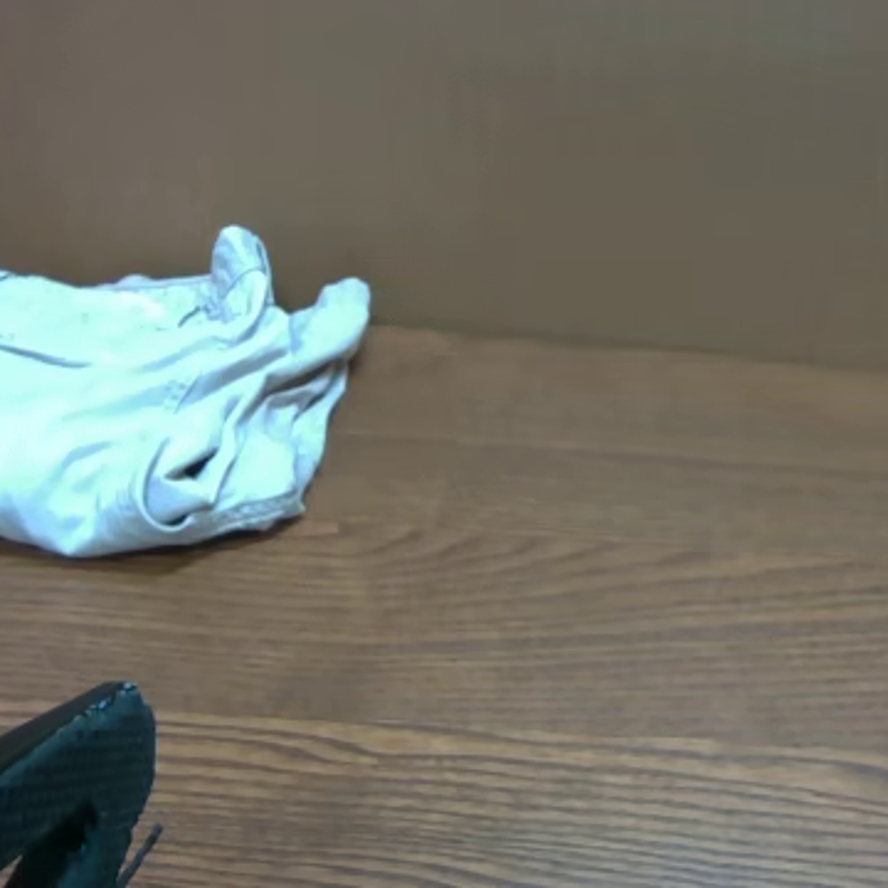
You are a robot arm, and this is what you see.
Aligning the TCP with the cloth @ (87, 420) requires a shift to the left.
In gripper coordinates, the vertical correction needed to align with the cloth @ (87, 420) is 3 in down.
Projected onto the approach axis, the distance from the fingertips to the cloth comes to 11 in.
